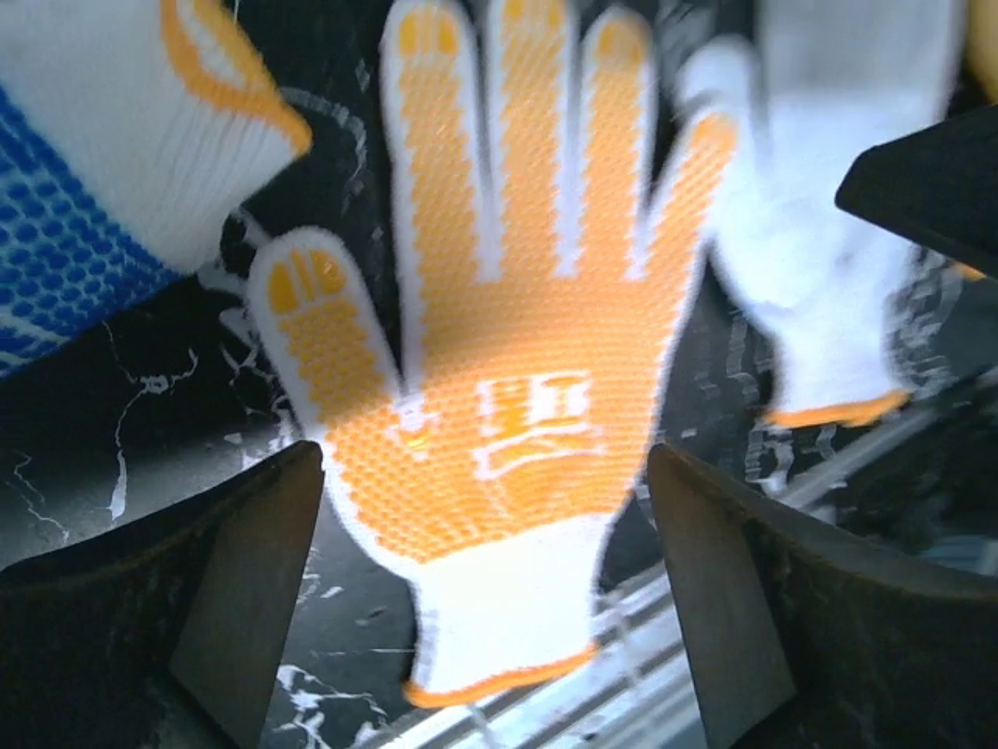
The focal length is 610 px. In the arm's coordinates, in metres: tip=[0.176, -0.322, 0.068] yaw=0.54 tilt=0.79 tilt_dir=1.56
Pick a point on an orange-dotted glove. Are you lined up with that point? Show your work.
Orange-dotted glove: pixel (484, 467)
Going straight down, the gripper lands at: (412, 409)
Error right in the image ≈ 0.024 m
Error up in the image ≈ -0.022 m
Image right, in the arm's axes = (cos(yaw), sin(yaw)) = (cos(0.54), sin(0.54)) = (0.858, 0.514)
Image up, in the arm's axes = (-sin(yaw), cos(yaw)) = (-0.514, 0.858)
Move = error right * image right + error up * image up = 0.024 * (0.858, 0.514) + (-0.022) * (-0.514, 0.858) = (0.032, -0.007) m
New position = tip + move = (0.176, -0.322) + (0.032, -0.007) = (0.208, -0.329) m
Length of the move = sqrt(0.032^2 + (-0.007)^2) = 0.033 m
Lined up (within 0.02 m)? 0.033 >= 0.02, so no
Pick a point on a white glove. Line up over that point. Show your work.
White glove: pixel (858, 77)
Going straight down, the gripper lands at: (412, 409)
Error right in the image ≈ 0.186 m
Error up in the image ≈ 0.116 m
Image right, in the arm's axes = (cos(yaw), sin(yaw)) = (cos(0.54), sin(0.54)) = (0.858, 0.514)
Image up, in the arm's axes = (-sin(yaw), cos(yaw)) = (-0.514, 0.858)
Move = error right * image right + error up * image up = 0.186 * (0.858, 0.514) + 0.116 * (-0.514, 0.858) = (0.100, 0.195) m
New position = tip + move = (0.176, -0.322) + (0.100, 0.195) = (0.276, -0.127) m
Length of the move = sqrt(0.100^2 + 0.195^2) = 0.219 m
Lined up to begin with (within 0.02 m)? 0.219 >= 0.02, so no
